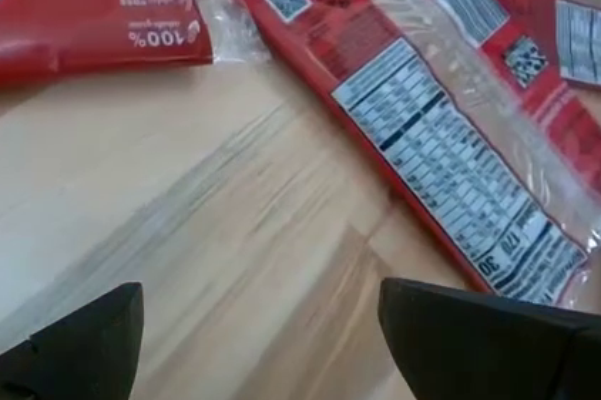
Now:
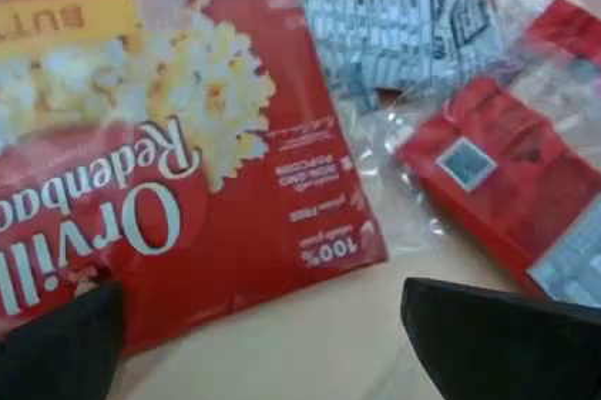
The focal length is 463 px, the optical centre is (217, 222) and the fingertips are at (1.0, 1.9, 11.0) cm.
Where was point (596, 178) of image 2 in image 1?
[391, 27]
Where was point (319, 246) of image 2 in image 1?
[147, 32]
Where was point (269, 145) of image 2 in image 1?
out of view
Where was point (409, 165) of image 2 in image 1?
out of view
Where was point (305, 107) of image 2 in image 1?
out of view
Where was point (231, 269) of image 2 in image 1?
[61, 36]
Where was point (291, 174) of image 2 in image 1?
out of view
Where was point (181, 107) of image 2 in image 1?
out of view
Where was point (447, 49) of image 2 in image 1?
out of view
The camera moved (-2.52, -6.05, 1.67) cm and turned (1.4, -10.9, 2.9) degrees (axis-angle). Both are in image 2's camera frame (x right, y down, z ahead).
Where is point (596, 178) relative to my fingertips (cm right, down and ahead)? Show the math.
In image 1: (391, 27)
Lens distortion: small
With the camera's turn undone = (391, 27) rotated by (-1.4, 10.9, -2.9) degrees = (487, 11)
Shift in y = 11 - 178 = -167 px
Pixels from centre = 11 - 222 = -211 px
Depth = (focal length * move down - pixels from centre * move ahead) / shift = (463 * (-6.05) - (-211) * 1.67) / (-167) = (-2801.15 - (-352.37)) / (-167) = -2448.78 / (-167) = 14.7 cm
Right of the camera ~ 12.2 cm
Down from the camera ~ -1.4 cm
From the fingertips = (right, down, depth) - fingertips = (12.2, -1.4, 14.7) - (1.0, 1.9, 11.0) = (11.2, -3.3, 3.7) cm
Would the fingertips close on that exact spot? no
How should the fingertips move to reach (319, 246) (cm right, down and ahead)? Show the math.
In image 1: (147, 32)
Lens distortion: small
With the camera's turn undone = (147, 32) rotated by (-1.4, 10.9, -2.9) degrees = (227, 49)
Shift in y = 49 - 246 = -197 px
Pixels from centre = 49 - 222 = -173 px
Depth = (focal length * move down - pixels from centre * move ahead) / shift = (463 * (-6.05) - (-173) * 1.67) / (-197) = (-2801.15 - (-288.91)) / (-197) = -2512.24 / (-197) = 12.8 cm
Right of the camera = (x - centre x) * depth / focal length = (319 - 217) * 12.8 / 463 = 2.8 cm
Down from the camera = (y - centre y) * depth / focal length = (246 - 222) * 12.8 / 463 = 0.7 cm
From the fingertips = (right, down, depth) - fingertips = (2.8, 0.7, 12.8) - (1.0, 1.9, 11.0) = (1.8, -1.2, 1.8) cm
Would the fingertips close on that exact spot? no
